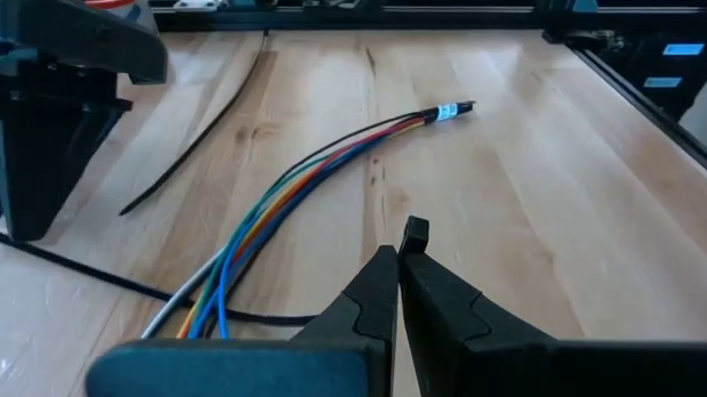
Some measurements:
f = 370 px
Q: From the viewpoint of this shot, is pixel column 203, row 87 under 80 cm away? Yes or no?
A: Yes.
Q: From the viewpoint of this shot, is pixel column 689, row 228 under 50 cm away? Yes or no?
A: Yes.
Q: From the viewpoint of this shot, is pixel column 50, row 13 under 24 cm away? Yes or no?
A: Yes.
Q: From the viewpoint of this shot, is pixel column 682, row 305 under 10 cm away? Yes or no?
A: No.
